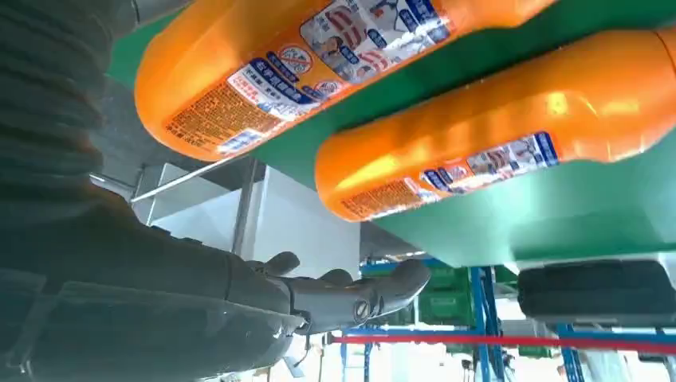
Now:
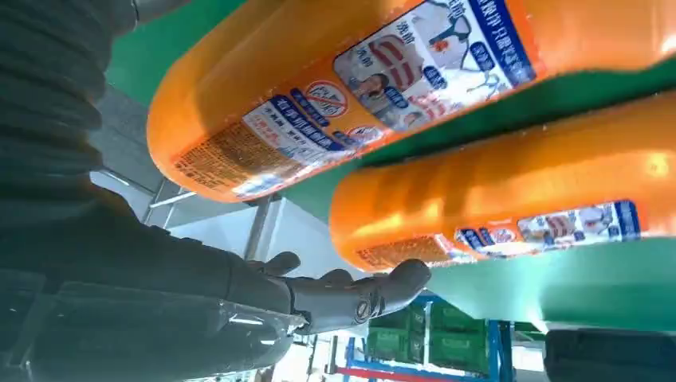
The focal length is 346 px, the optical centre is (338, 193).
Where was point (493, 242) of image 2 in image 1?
[451, 179]
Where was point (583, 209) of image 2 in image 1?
[512, 143]
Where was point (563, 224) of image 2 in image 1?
[501, 157]
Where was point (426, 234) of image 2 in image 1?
[396, 179]
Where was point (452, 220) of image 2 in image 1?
[415, 163]
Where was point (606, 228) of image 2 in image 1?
[532, 156]
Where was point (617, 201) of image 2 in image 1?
[536, 133]
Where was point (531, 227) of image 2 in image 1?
[477, 162]
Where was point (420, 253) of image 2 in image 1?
[394, 196]
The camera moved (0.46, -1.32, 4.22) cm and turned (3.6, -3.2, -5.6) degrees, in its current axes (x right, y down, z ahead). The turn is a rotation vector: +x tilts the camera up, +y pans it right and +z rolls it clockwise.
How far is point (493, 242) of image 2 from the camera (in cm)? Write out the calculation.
Match in image 1: (451, 179)
Lens distortion: small
With the camera's turn undone = (451, 179) rotated by (-3.6, 3.2, 5.6) degrees = (473, 213)
Shift in y = 213 − 242 = -29 px
Pixels from centre = 213 − 193 = 20 px
Depth = (focal length × move down − pixels from centre × move ahead) ÷ shift = (346 × (-1.32) − 20 × 4.22) ÷ (-29) = (-456.72 − 84.4) ÷ (-29) = -541.12 ÷ (-29) = 18.7 cm
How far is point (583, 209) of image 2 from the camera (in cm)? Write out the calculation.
Match in image 1: (512, 143)
Lens distortion: small
With the camera's turn undone = (512, 143) rotated by (-3.6, 3.2, 5.6) degrees = (539, 182)
Shift in x = 539 − 583 = -44 px
Pixels from centre = 539 − 338 = 201 px
Depth = (focal length × move right − pixels from centre × move ahead) ÷ shift = (346 × 0.46 − 201 × 4.22) ÷ (-44) = (159.16 − 848.22) ÷ (-44) = -689.06 ÷ (-44) = 15.7 cm
